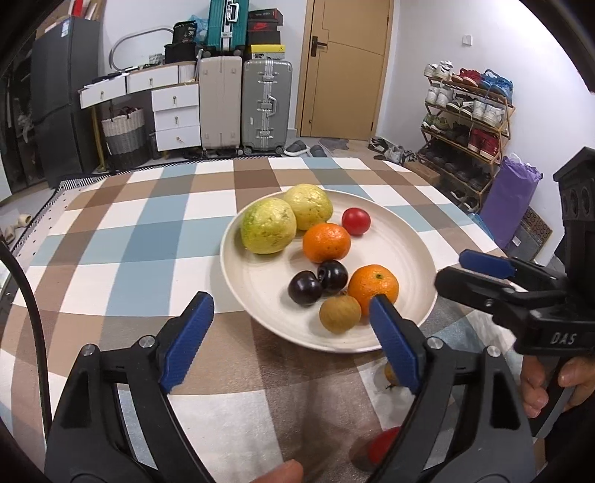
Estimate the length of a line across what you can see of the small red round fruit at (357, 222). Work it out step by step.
Physical span ≈ 3.1 cm
Edges: (346, 210), (366, 232)
Span in the image = √((366 - 346)² + (232 - 210)²) = 30 px
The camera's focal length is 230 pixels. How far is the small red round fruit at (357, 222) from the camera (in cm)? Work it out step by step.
Depth = focal length × physical span / span in the image = 230 × 3.1 / 30 = 23.8 cm
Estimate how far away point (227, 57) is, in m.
1.155
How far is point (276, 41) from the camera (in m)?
1.237
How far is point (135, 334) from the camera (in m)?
0.133
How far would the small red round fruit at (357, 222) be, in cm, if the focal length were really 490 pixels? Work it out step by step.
Depth = focal length × physical span / span in the image = 490 × 3.1 / 30 = 50.6 cm
